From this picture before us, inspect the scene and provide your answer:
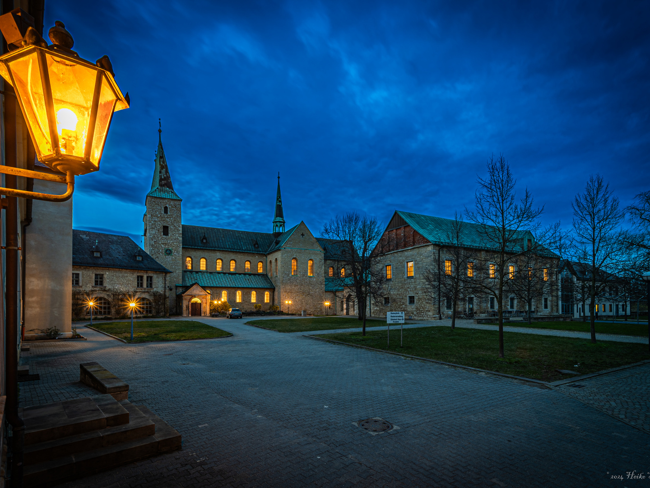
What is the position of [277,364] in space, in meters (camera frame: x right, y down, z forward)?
(-1.76, 4.49, 12.99)

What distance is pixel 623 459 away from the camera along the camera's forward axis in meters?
5.71

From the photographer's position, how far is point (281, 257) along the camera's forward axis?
50018 mm

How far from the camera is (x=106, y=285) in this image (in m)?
36.4

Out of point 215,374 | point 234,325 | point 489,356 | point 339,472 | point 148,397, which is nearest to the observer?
point 339,472

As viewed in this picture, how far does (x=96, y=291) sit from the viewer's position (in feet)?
117

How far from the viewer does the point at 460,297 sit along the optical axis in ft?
117

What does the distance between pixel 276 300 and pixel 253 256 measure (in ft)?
26.5

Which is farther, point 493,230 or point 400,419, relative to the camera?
point 493,230

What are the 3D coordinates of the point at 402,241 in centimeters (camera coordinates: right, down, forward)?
(949, -23, 4337)

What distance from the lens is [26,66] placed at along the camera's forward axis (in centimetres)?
228

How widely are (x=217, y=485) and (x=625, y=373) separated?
44.2 feet

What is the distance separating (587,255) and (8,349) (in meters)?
24.0

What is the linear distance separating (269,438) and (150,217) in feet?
145

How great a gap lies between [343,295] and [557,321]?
86.0 feet

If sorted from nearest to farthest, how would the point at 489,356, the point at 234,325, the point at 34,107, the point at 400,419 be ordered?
the point at 34,107 → the point at 400,419 → the point at 489,356 → the point at 234,325

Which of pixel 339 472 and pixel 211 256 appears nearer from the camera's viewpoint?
pixel 339 472

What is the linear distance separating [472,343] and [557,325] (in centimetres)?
1756

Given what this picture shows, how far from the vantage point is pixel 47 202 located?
22088 mm

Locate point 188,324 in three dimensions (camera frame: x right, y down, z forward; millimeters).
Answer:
(-11585, 6773, 29296)

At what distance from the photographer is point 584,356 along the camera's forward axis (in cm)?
1474

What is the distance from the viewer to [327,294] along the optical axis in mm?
53466

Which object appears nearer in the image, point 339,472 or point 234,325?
point 339,472
